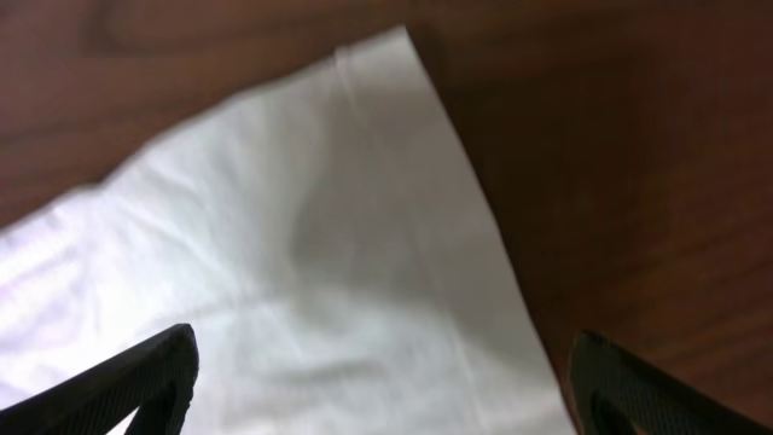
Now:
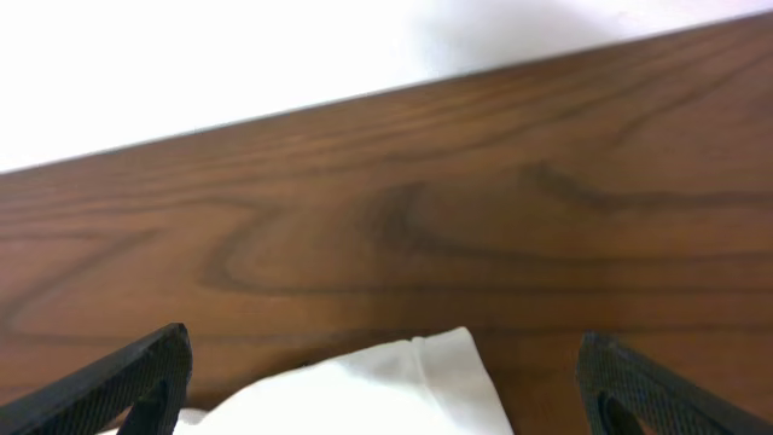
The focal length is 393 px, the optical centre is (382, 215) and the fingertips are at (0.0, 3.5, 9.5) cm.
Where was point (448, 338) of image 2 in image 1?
[384, 56]
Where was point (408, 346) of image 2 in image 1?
[333, 70]
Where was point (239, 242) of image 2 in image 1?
out of view
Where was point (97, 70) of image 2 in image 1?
out of view
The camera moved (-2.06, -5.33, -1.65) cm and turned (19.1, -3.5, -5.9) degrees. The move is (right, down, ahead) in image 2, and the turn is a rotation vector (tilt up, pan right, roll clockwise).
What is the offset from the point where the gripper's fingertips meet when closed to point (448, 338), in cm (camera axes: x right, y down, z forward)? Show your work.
In image 1: (384, 56)
Lens distortion: small
Without the rotation = (384, 56) rotated by (-19.1, 3.5, 5.9) degrees = (416, 197)
Disparity in y = 197 − 338 = -141 px
Pixels from centre = 197 − 215 = -18 px
Depth = (focal length × move down − pixels from centre × move ahead) / disparity = (393 × (-5.33) − (-18) × (-1.65)) / (-141) = (-2094.69 − 29.7) / (-141) = -2124.39 / (-141) = 15.1 cm
Right of the camera = (x − centre x) × depth / focal length = (448 − 382) × 15.1 / 393 = 2.5 cm
Down from the camera = (y − centre y) × depth / focal length = (338 − 215) × 15.1 / 393 = 4.7 cm
Offset = (right, down, depth) − fingertips = (2.5, 4.7, 15.1) − (0.0, 3.5, 9.5) = (2.5, 1.2, 5.6) cm
Would the fingertips close on that exact spot? no
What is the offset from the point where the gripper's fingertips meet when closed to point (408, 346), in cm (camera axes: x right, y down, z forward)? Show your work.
In image 1: (333, 70)
Lens distortion: small
Without the rotation = (333, 70) rotated by (-19.1, 3.5, 5.9) degrees = (367, 205)
Disparity in y = 205 − 346 = -141 px
Pixels from centre = 205 − 215 = -10 px
Depth = (focal length × move down − pixels from centre × move ahead) / disparity = (393 × (-5.33) − (-10) × (-1.65)) / (-141) = (-2094.69 − 16.5) / (-141) = -2111.19 / (-141) = 15.0 cm
Right of the camera = (x − centre x) × depth / focal length = (408 − 382) × 15.0 / 393 = 1.0 cm
Down from the camera = (y − centre y) × depth / focal length = (346 − 215) × 15.0 / 393 = 5.0 cm
Offset = (right, down, depth) − fingertips = (1.0, 5.0, 15.0) − (0.0, 3.5, 9.5) = (1.0, 1.5, 5.5) cm
Would the fingertips close on that exact spot? no
